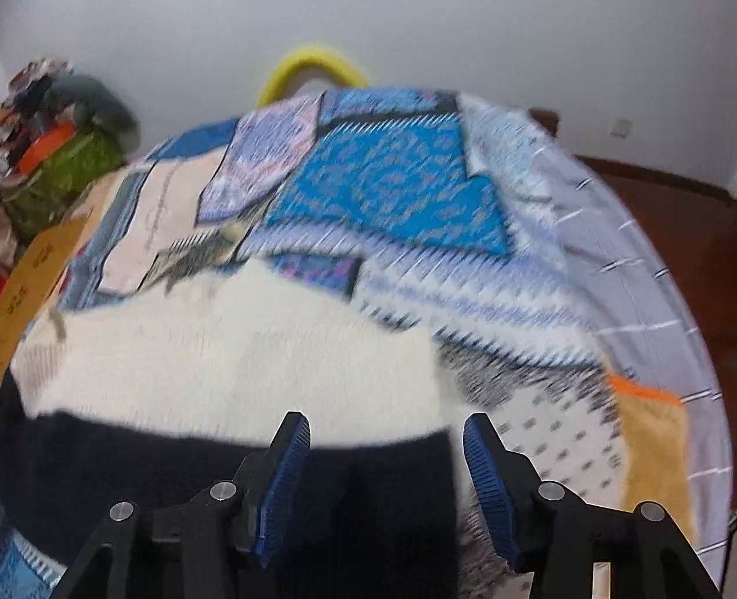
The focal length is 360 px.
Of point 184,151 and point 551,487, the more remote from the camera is point 184,151.
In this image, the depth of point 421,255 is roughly 13 in.
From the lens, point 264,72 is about 46 in away.
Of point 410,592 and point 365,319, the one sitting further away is point 365,319.
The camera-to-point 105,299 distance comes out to 17 in.
